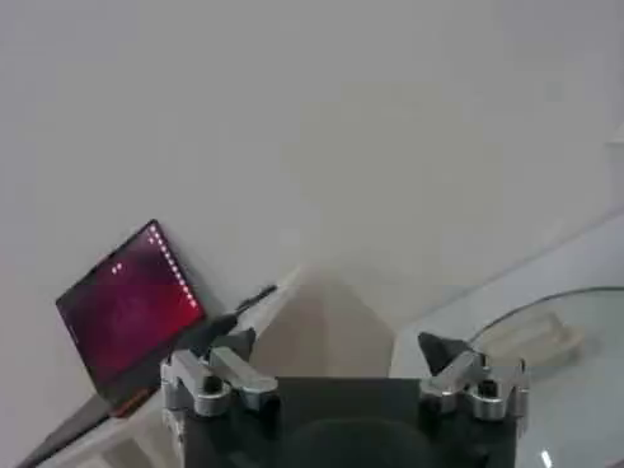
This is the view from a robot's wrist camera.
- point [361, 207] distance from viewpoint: 74.8 centimeters
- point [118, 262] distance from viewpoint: 94.6 centimeters
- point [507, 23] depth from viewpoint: 58.8 centimeters
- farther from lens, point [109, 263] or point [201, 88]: point [109, 263]
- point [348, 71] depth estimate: 67.6 centimeters
